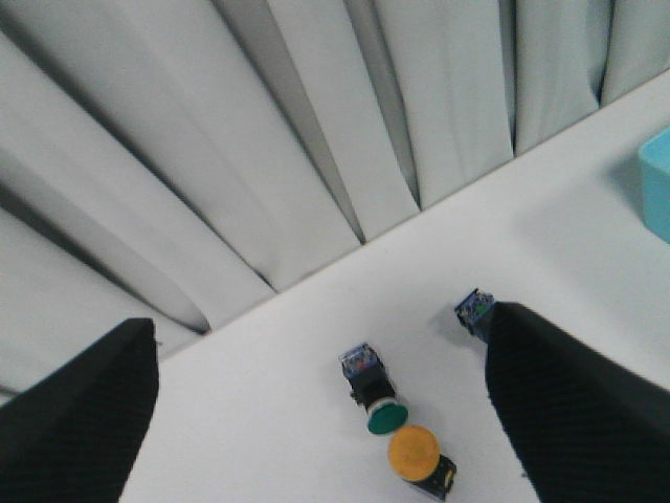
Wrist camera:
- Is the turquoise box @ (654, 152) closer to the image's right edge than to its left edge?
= yes
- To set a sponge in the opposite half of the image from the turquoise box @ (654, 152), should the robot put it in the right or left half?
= left
